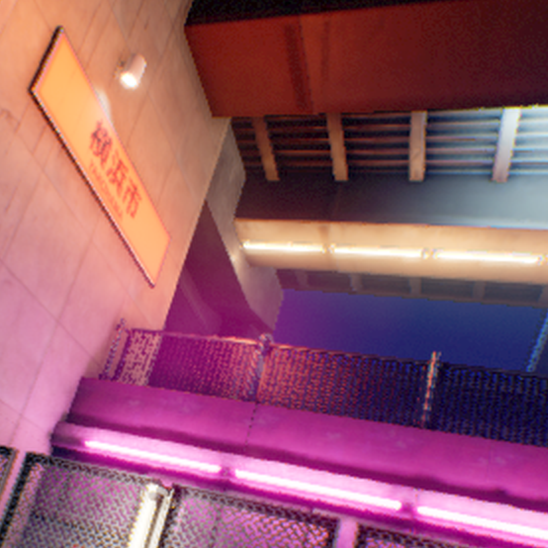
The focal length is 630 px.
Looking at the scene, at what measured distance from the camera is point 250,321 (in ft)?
68.6

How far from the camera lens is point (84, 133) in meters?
9.42

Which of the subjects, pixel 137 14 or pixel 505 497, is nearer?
pixel 505 497

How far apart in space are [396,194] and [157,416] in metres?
9.52

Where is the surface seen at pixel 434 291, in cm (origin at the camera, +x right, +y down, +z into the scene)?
(478, 76, 2102)

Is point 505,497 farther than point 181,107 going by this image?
No

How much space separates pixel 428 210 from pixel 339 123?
2889 millimetres

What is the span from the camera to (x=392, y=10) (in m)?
11.7

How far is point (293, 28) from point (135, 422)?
7.40 meters

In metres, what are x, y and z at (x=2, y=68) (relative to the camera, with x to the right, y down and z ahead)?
(-3.30, -2.42, 7.84)

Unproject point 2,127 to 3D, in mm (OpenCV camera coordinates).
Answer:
(-3349, -1756, 7844)

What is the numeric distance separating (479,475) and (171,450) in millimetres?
3956

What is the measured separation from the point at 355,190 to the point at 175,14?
6.43m

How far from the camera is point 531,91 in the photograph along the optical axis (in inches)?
493

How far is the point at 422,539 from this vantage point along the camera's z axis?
380 cm

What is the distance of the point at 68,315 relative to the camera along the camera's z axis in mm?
9304

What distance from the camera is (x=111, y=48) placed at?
33.7 ft

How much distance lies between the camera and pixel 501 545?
24.0 feet

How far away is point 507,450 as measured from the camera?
26.3 feet

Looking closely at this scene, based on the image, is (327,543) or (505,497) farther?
(505,497)

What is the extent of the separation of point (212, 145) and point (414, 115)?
4.28m

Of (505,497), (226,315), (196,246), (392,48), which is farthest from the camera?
(226,315)

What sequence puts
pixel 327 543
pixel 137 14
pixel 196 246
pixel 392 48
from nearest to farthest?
pixel 327 543, pixel 137 14, pixel 392 48, pixel 196 246
